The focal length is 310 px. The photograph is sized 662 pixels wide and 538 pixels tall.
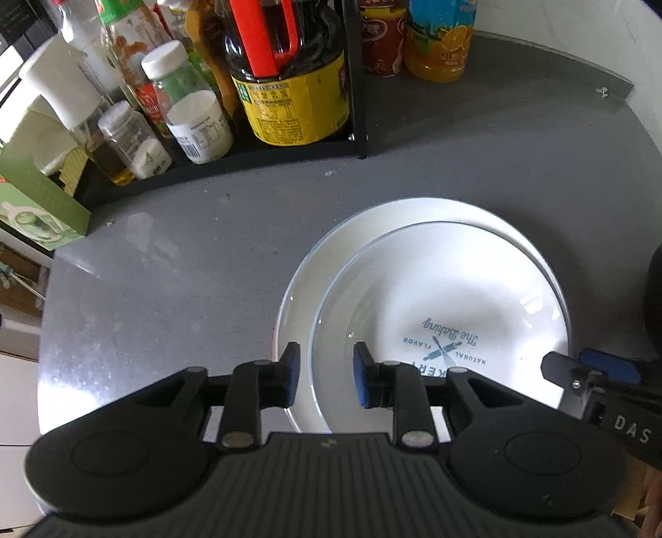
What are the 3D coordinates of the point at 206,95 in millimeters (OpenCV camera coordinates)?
(-114, -170, 237)

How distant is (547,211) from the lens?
246 mm

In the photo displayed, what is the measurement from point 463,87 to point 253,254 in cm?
32.9

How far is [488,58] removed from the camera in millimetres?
322

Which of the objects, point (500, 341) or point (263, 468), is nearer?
point (263, 468)

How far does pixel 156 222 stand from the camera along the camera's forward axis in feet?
0.926

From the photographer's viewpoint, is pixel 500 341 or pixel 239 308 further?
pixel 239 308

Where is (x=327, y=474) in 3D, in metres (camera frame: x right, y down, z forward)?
(0.000, 0.037, 0.050)

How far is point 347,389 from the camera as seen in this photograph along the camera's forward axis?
18.4cm

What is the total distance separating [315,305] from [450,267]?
0.098 metres

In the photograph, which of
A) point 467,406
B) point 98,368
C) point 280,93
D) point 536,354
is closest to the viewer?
point 467,406

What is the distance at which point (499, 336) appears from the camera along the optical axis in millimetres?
193

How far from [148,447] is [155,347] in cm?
22.1

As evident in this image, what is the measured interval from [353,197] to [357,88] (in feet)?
0.320

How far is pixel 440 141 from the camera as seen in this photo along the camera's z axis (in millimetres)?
283

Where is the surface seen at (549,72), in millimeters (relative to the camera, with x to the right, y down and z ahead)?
(360, -332, 317)

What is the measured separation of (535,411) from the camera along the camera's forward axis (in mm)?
61

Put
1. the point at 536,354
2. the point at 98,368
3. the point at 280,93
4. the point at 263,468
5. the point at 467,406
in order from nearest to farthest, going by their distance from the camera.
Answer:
the point at 263,468, the point at 467,406, the point at 536,354, the point at 280,93, the point at 98,368

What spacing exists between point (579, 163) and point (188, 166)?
17.68 inches

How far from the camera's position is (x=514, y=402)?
0.234 ft

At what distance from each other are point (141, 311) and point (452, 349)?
266 millimetres

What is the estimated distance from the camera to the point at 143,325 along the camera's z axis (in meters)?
0.246

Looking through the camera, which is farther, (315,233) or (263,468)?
(315,233)
